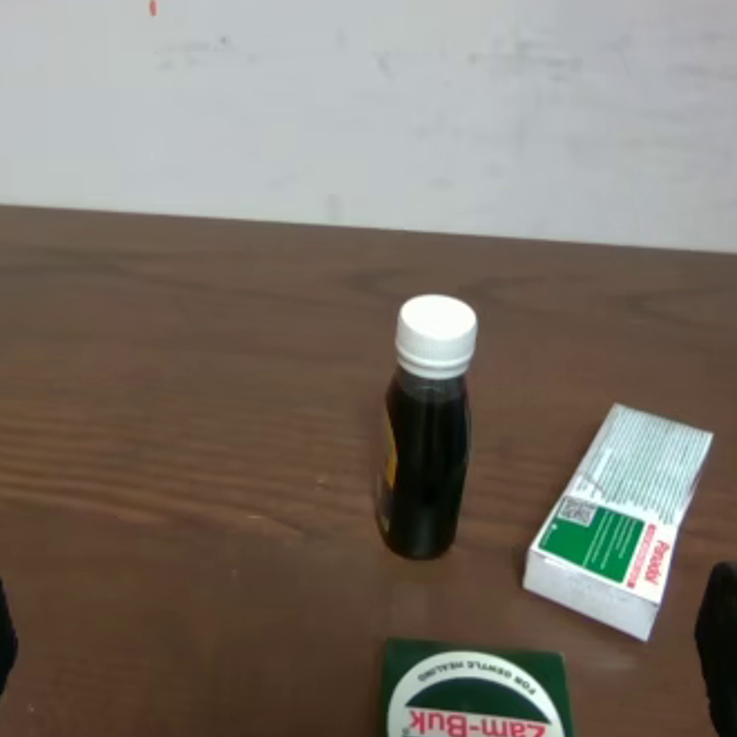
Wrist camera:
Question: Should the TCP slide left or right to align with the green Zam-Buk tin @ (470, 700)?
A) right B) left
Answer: A

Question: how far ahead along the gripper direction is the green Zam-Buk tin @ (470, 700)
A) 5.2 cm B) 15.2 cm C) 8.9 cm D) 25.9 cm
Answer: C

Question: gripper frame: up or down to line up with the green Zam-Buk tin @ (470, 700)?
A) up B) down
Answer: B

